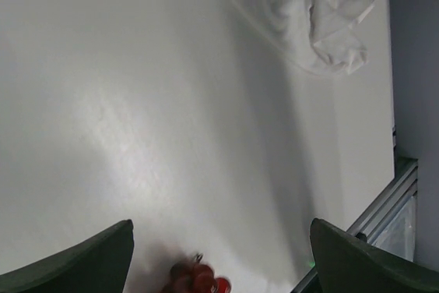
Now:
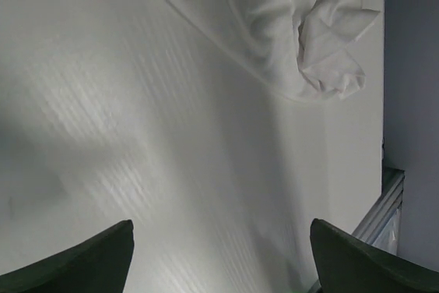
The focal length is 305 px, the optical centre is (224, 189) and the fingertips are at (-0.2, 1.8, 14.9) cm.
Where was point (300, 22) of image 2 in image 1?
[311, 5]
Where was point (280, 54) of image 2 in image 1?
[295, 29]
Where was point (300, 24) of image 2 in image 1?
[311, 6]
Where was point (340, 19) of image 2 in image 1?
[344, 2]
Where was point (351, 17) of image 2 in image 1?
[353, 1]
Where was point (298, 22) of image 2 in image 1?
[309, 4]
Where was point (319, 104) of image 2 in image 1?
[329, 76]
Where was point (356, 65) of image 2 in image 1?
[359, 43]
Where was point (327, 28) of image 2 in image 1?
[333, 10]
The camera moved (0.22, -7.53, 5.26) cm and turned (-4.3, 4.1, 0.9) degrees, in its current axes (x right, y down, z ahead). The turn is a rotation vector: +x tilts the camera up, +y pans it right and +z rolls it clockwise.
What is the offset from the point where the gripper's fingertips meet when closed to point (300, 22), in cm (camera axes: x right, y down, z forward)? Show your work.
Match in image 1: (311, 5)
Lens distortion: small
With the camera's turn undone = (311, 5) rotated by (4.3, -4.1, -0.9) degrees = (288, -25)
Disparity in y = -25 - 22 = -47 px
Pixels from centre = -25 - 189 = -214 px
Depth = (focal length × move down - pixels from centre × move ahead) / disparity = (305 × (-7.53) - (-214) × 5.26) / (-47) = (-2296.65 - (-1125.64)) / (-47) = -1171.01 / (-47) = 24.9 cm
Right of the camera = (x - centre x) × depth / focal length = (300 - 224) × 24.9 / 305 = 6.2 cm
Down from the camera = (y - centre y) × depth / focal length = (22 - 189) × 24.9 / 305 = -13.6 cm
From the fingertips = (right, down, depth) - fingertips = (6.2, -13.6, 24.9) - (-0.2, 1.8, 14.9) = (6.4, -15.4, 10.0) cm
Would closing now pinch that exact spot? no
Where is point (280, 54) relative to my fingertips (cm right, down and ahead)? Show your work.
Match in image 1: (295, 29)
Lens distortion: small
With the camera's turn undone = (295, 29) rotated by (4.3, -4.1, -0.9) degrees = (272, 0)
Disparity in y = 0 - 54 = -54 px
Pixels from centre = 0 - 189 = -189 px
Depth = (focal length × move down - pixels from centre × move ahead) / disparity = (305 × (-7.53) - (-189) × 5.26) / (-54) = (-2296.65 - (-994.14)) / (-54) = -1302.51 / (-54) = 24.1 cm
Right of the camera = (x - centre x) × depth / focal length = (280 - 224) × 24.1 / 305 = 4.4 cm
Down from the camera = (y - centre y) × depth / focal length = (54 - 189) × 24.1 / 305 = -10.7 cm
From the fingertips = (right, down, depth) - fingertips = (4.4, -10.7, 24.1) - (-0.2, 1.8, 14.9) = (4.6, -12.5, 9.2) cm
Would closing now pinch that exact spot? no
